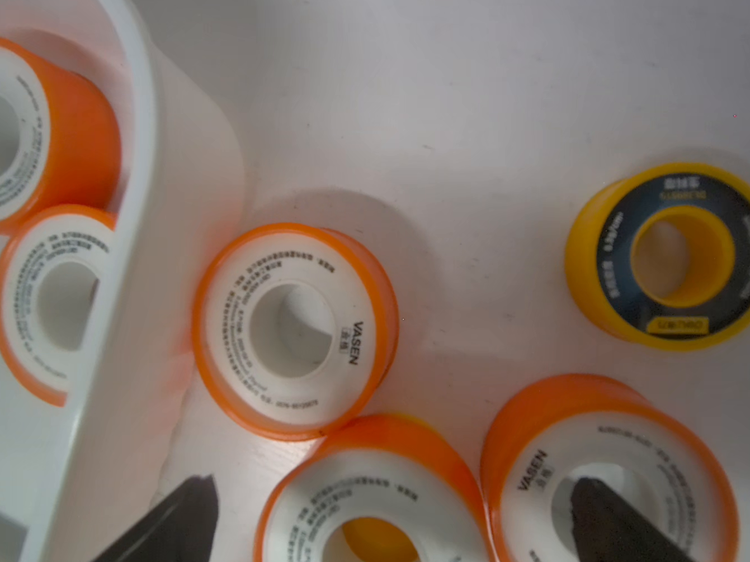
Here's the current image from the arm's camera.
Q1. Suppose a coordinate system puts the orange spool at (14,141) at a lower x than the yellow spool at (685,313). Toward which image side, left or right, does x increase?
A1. Right.

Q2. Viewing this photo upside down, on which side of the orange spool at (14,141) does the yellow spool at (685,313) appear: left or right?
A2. Left.

